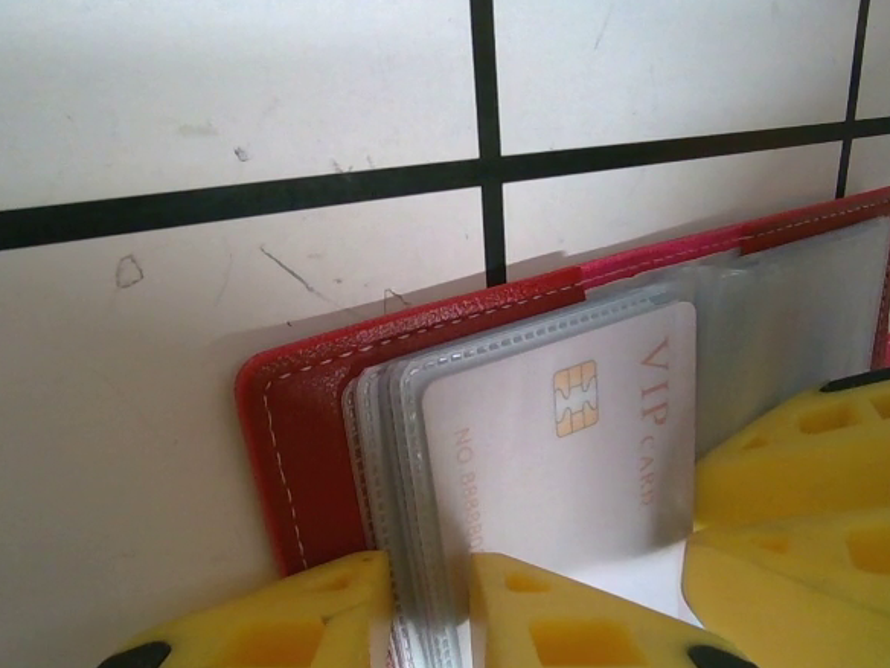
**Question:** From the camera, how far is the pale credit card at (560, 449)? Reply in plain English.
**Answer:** I'd say 0.096 m.

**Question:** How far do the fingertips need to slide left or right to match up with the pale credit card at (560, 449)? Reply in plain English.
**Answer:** It comes to 0.021 m right.

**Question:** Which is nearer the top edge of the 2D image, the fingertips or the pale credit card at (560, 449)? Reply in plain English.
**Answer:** The pale credit card at (560, 449) is closer to the top edge than the fingertips.

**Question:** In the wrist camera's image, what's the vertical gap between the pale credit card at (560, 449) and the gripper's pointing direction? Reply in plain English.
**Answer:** You need 0.017 m up.

